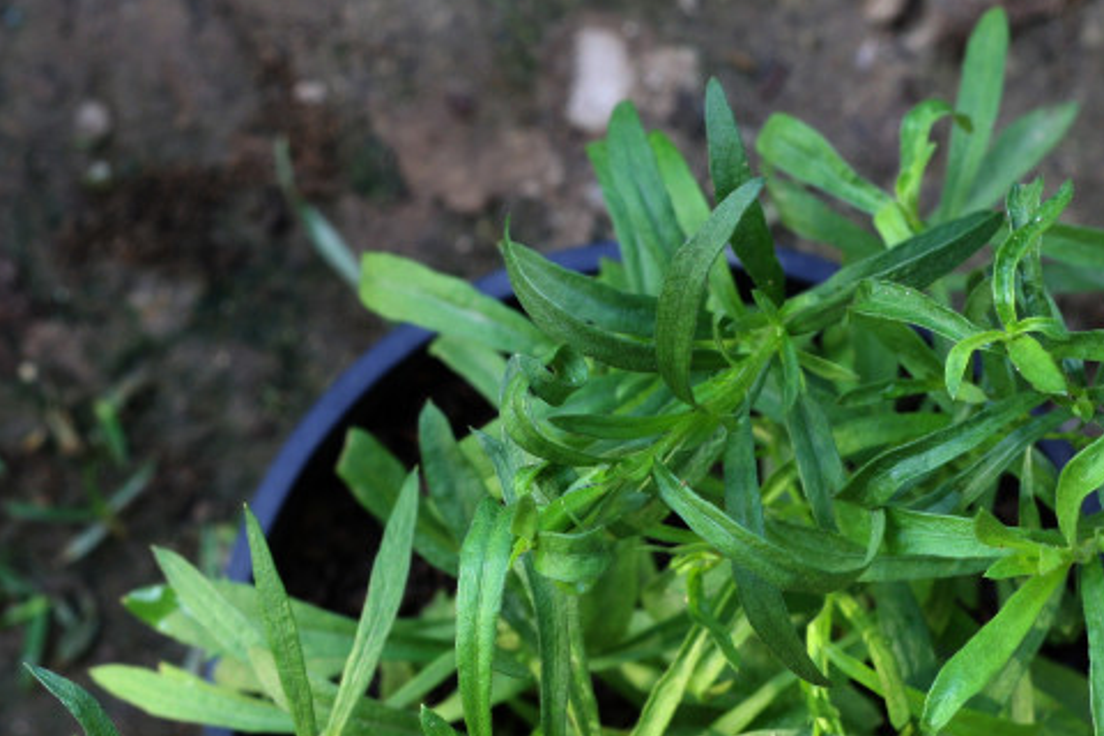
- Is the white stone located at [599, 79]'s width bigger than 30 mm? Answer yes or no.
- No
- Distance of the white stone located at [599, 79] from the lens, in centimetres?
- Around 62.4 cm
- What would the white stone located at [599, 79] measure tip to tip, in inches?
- Around 1.2 in
